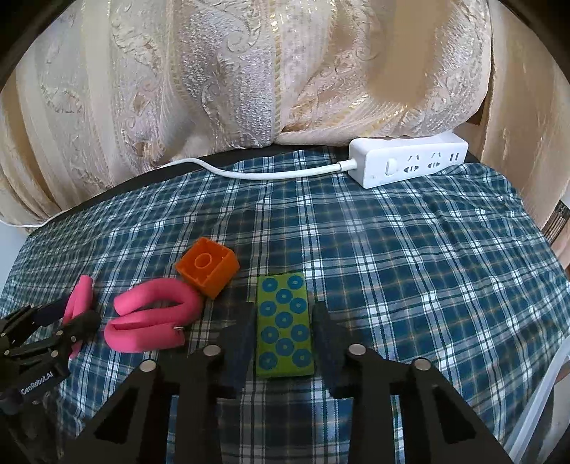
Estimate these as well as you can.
What's the range from the camera to the orange block seen at column 208, row 266?
[A] 24 cm
[B] 14 cm
Answer:
B
Straight-line distance, the cream patterned curtain seen at column 249, row 71 to the spot at column 191, row 196?
[A] 11 cm
[B] 15 cm
Answer:
B
Is the green studded brick seen at column 283, row 321 nearer to the point the photo was taken from than the white power strip seen at column 406, row 166?
[A] Yes
[B] No
Answer:
A
Guess how far the curled roller seen at column 153, row 321 is from the lens.
[A] 12 cm
[B] 7 cm
[C] 38 cm
[D] 21 cm
Answer:
A
depth from camera for the cream patterned curtain seen at column 249, row 71
[A] 45 cm
[B] 15 cm
[C] 22 cm
[D] 31 cm
Answer:
B
Which is closer: the spot at column 384, row 304, the spot at column 434, row 131?
[A] the spot at column 434, row 131
[B] the spot at column 384, row 304
Answer:
B
Is the spot at column 291, row 71 nearer the camera than the spot at column 224, row 133, or is it the reverse?
[A] the spot at column 291, row 71
[B] the spot at column 224, row 133
Answer:
A
